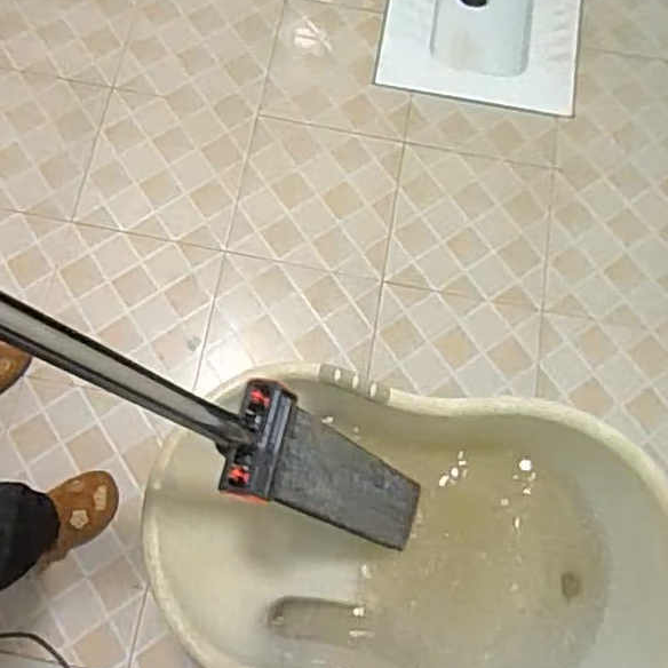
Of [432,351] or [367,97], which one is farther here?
[367,97]

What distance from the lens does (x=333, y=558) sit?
1.141 meters

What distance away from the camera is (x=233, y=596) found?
1032 mm

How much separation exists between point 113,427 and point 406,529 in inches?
20.72

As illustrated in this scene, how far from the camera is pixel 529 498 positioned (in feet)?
3.967

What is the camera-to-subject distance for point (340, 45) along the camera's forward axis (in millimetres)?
1512

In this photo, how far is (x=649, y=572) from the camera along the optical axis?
1.230 m

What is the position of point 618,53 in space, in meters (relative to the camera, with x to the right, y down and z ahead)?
(0.618, -0.617, 1.577)

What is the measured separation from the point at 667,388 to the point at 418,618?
0.620 meters

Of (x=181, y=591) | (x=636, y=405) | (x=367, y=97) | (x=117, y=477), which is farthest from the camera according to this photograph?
(x=367, y=97)

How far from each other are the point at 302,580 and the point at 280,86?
956 mm

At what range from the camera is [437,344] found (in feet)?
4.439

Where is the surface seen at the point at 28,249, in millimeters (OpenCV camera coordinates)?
(-574, -158, 1303)

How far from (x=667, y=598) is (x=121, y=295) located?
3.421 ft

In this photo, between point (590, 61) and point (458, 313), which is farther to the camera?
point (590, 61)

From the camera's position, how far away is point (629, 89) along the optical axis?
1538 millimetres

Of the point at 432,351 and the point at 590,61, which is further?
the point at 590,61

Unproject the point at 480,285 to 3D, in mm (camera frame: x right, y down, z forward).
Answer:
(277, -96, 1391)

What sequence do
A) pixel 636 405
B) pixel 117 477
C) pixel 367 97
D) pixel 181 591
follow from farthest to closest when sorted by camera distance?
pixel 367 97 → pixel 636 405 → pixel 117 477 → pixel 181 591

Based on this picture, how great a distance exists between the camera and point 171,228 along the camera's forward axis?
4.492 feet

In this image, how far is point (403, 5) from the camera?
1.563m

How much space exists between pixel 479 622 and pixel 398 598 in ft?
0.429

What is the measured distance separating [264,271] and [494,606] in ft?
2.255
